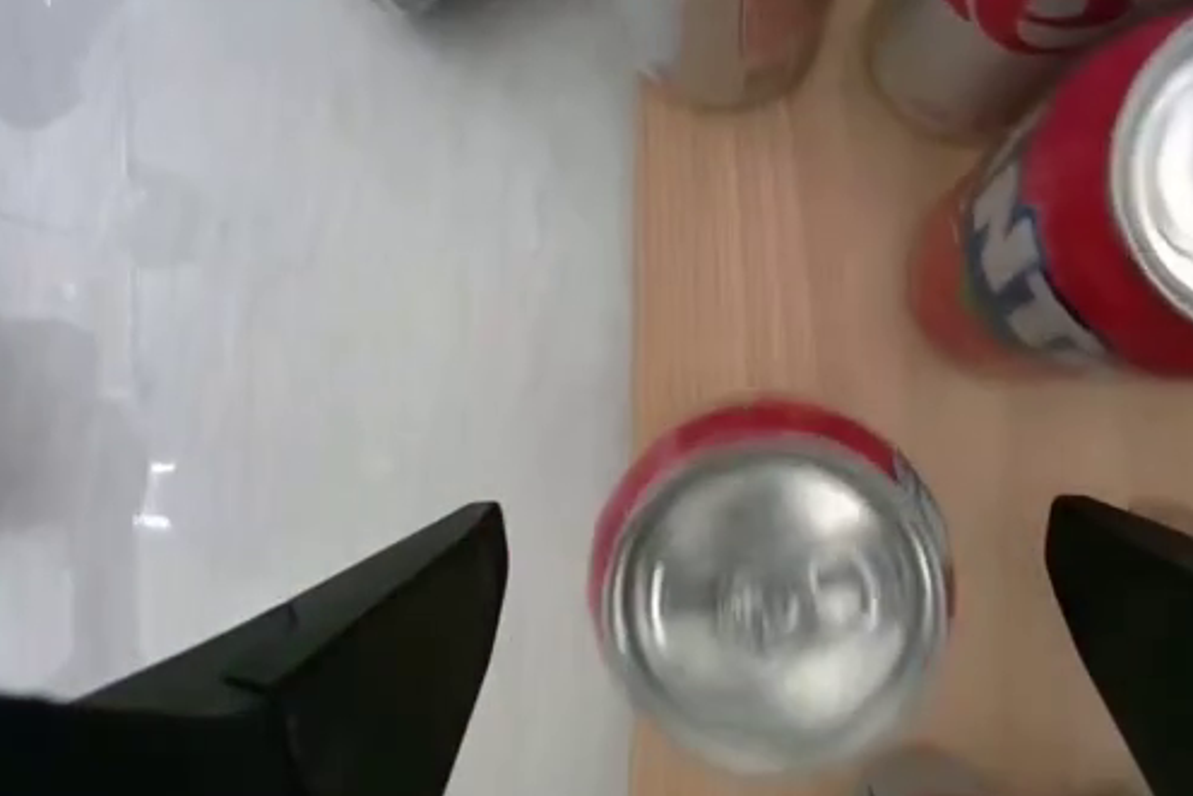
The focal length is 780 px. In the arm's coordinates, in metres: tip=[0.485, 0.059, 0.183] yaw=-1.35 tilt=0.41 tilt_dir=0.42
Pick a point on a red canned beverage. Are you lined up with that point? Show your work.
Red canned beverage: pixel (770, 563)
Going straight down, the gripper lands at: (772, 538)
Error right in the picture ≈ -0.001 m
Error up in the picture ≈ -0.004 m
Picture right, in the arm's axes = (cos(yaw), sin(yaw)) = (cos(-1.35), sin(-1.35)) = (0.219, -0.976)
Picture up, in the arm's axes = (-sin(yaw), cos(yaw)) = (0.976, 0.219)
Move = error right × picture right + error up × picture up = -0.001 × (0.219, -0.976) + (-0.004) × (0.976, 0.219) = (-0.004, 0.000) m
New position = tip + move = (0.485, 0.059) + (-0.004, 0.000) = (0.481, 0.059) m
Distance to move = √((-0.004)² + 0.000²) = 0.004 m
Lined up (within 0.02 m)? 0.004 < 0.02, so yes
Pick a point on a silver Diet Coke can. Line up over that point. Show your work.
Silver Diet Coke can: pixel (975, 42)
Going straight down, the gripper lands at: (772, 538)
Error right in the picture ≈ 0.045 m
Error up in the picture ≈ 0.106 m
Picture right, in the arm's axes = (cos(yaw), sin(yaw)) = (cos(-1.35), sin(-1.35)) = (0.219, -0.976)
Picture up, in the arm's axes = (-sin(yaw), cos(yaw)) = (0.976, 0.219)
Move = error right × picture right + error up × picture up = 0.045 × (0.219, -0.976) + 0.106 × (0.976, 0.219) = (0.113, -0.021) m
New position = tip + move = (0.485, 0.059) + (0.113, -0.021) = (0.598, 0.038) m
Distance to move = √(0.113² + (-0.021)²) = 0.115 m
Already lined up (within 0.02 m)? 0.115 ≥ 0.02, so no
